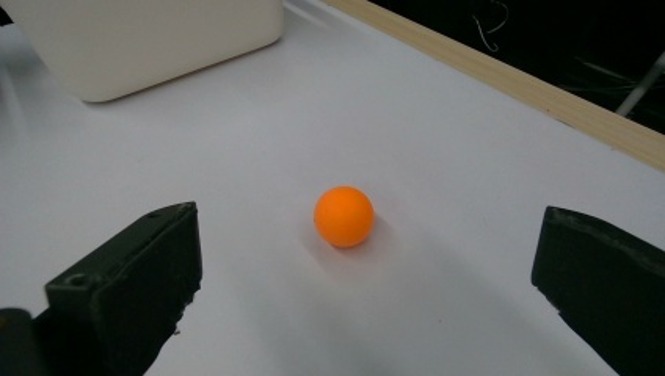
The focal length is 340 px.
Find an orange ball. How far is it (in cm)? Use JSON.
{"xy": [342, 210], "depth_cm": 21.0}
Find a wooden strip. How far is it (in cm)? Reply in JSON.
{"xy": [610, 129], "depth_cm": 34.8}
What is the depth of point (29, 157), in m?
0.286
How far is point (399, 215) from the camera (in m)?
0.248
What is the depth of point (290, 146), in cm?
29.6
